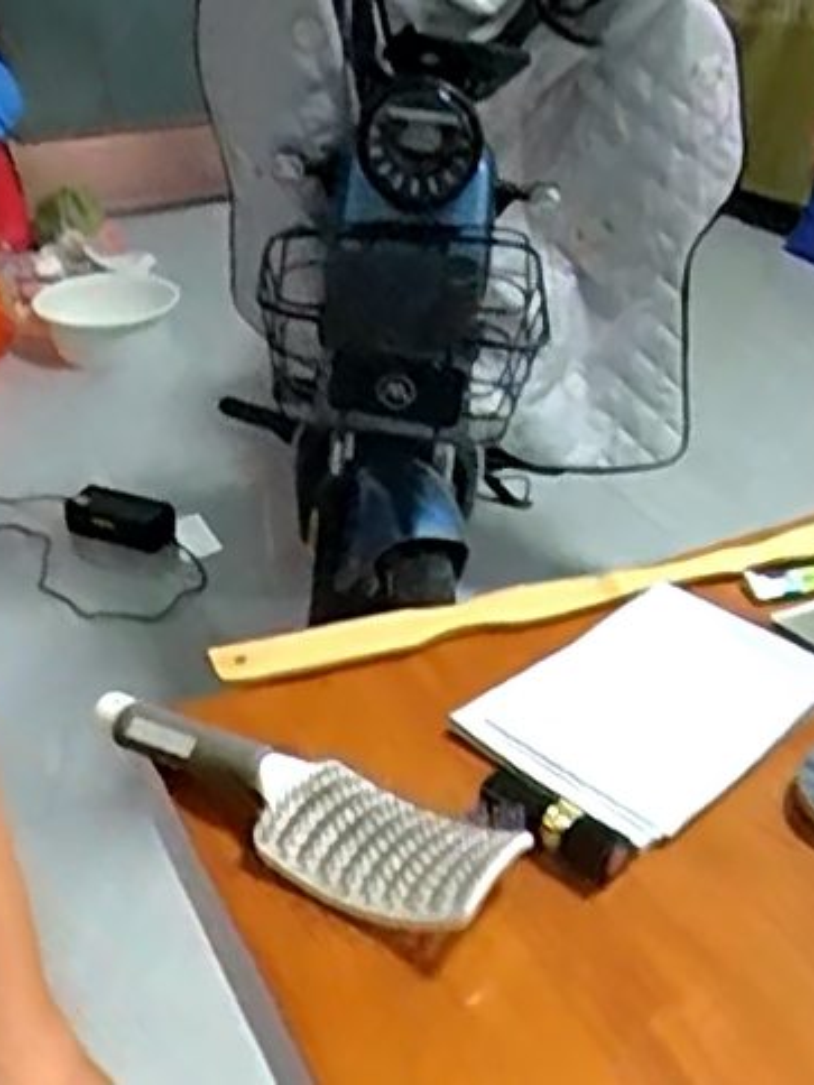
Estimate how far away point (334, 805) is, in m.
0.63
